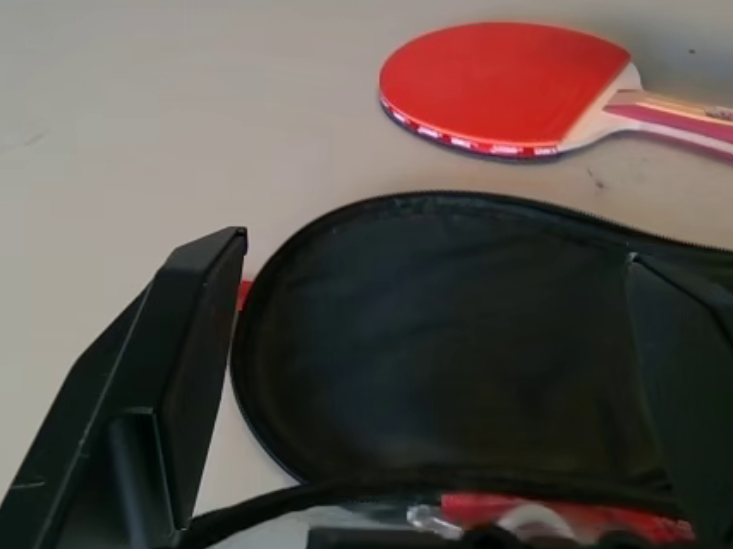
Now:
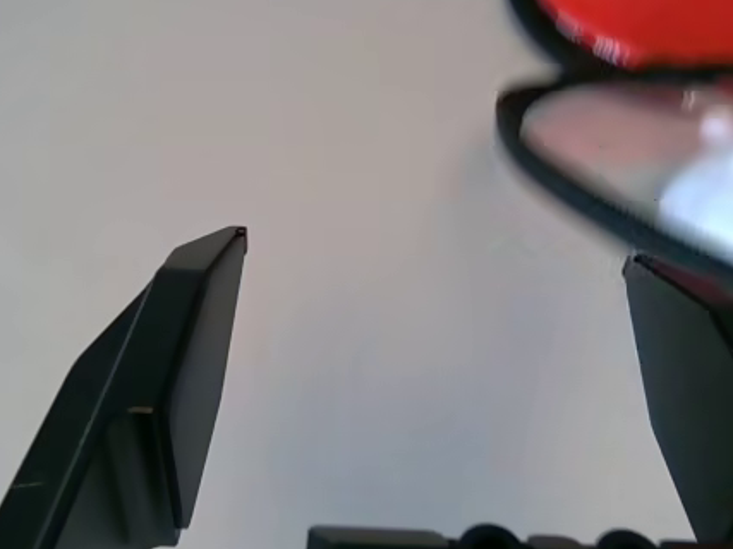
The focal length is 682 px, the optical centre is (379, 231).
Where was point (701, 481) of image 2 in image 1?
on the gripper
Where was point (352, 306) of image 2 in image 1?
out of view
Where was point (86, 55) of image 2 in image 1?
out of view
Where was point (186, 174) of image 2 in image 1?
out of view
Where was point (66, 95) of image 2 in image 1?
out of view
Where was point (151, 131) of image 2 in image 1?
out of view
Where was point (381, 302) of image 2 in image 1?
out of view
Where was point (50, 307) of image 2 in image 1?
out of view
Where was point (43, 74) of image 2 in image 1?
out of view
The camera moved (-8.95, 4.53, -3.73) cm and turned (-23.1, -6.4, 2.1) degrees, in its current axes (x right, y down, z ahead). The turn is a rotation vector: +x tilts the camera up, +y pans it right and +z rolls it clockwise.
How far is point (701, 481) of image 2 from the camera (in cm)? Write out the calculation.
Match in image 1: it moves with the camera, so can't triangulate
Estimated depth ≈ 9.6 cm
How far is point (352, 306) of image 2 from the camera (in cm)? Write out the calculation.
Match in image 1: out of view, so can't triangulate
Estimated depth ≈ 27.5 cm
